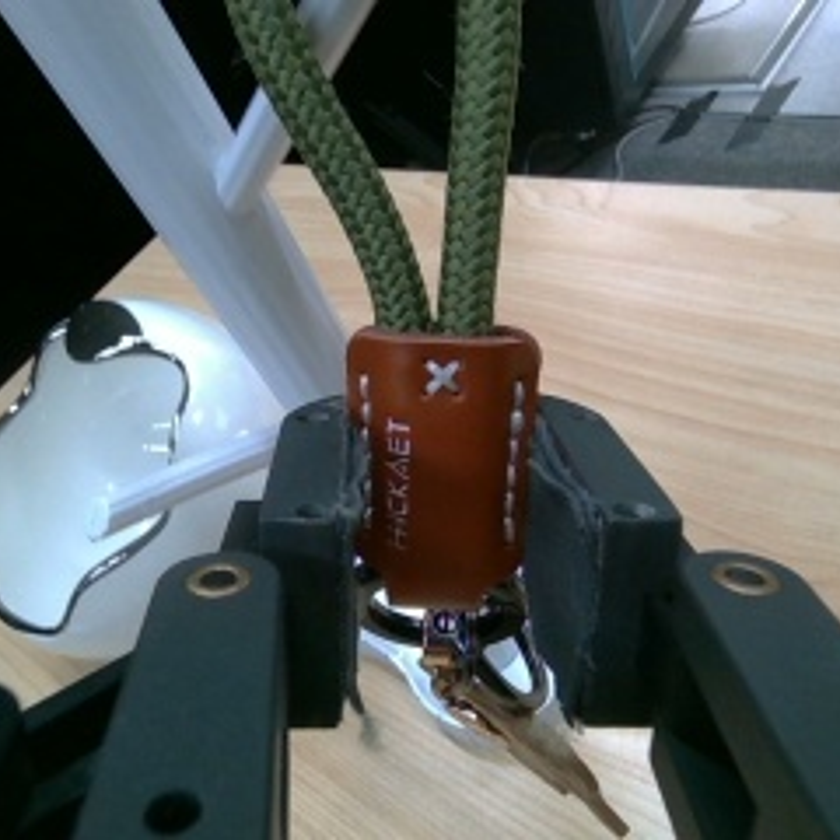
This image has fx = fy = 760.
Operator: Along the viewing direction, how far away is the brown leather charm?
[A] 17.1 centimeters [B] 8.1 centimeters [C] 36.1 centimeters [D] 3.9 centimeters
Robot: B
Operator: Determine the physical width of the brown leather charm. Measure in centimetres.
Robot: 1.8 centimeters
